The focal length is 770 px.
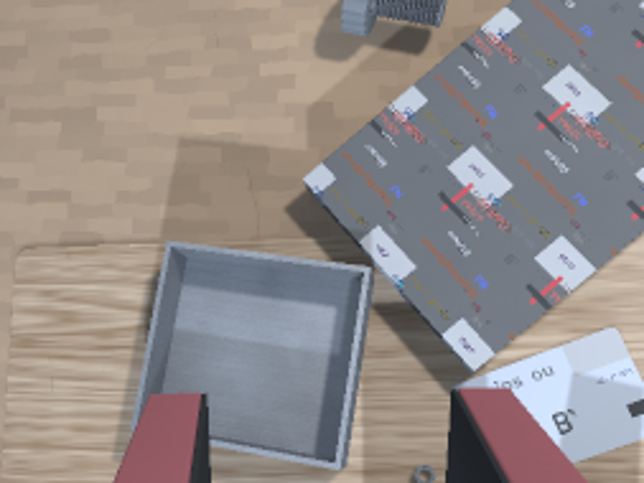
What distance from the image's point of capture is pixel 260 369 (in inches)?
16.06

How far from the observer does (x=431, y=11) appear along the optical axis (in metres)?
0.42

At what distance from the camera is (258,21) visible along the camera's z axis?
18.07 inches

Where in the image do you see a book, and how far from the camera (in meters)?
(538, 151), 0.396 meters

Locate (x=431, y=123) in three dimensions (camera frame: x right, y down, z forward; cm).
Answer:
(5.6, -6.1, 40.6)

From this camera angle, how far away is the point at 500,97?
0.41 m

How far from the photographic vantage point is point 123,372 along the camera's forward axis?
420 millimetres

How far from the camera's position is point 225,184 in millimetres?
439

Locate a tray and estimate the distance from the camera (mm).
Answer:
[260,349], 410 mm

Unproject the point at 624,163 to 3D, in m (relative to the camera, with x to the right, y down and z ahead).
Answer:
(0.146, -0.037, 0.389)

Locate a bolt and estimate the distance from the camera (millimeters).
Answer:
[385,3], 424 millimeters

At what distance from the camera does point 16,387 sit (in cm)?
42.6

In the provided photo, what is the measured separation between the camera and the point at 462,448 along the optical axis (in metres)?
0.11

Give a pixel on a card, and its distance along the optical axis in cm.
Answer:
[581,395], 38.8 cm
